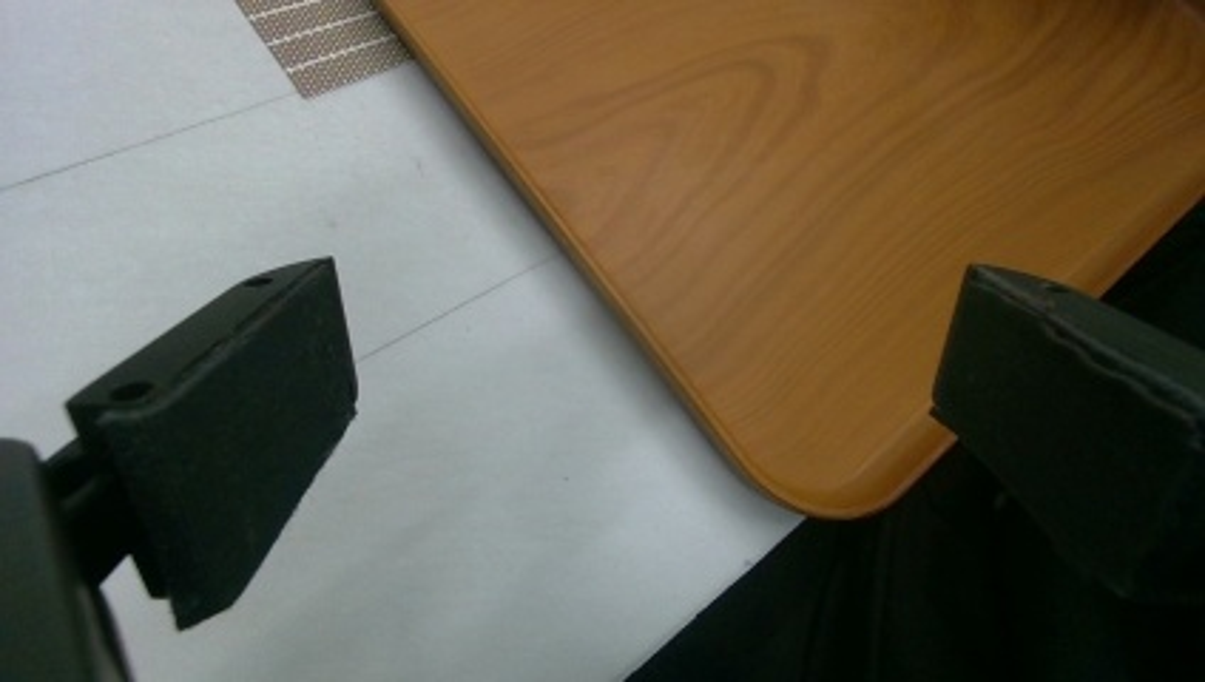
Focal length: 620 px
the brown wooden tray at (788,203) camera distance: 21.6 cm.
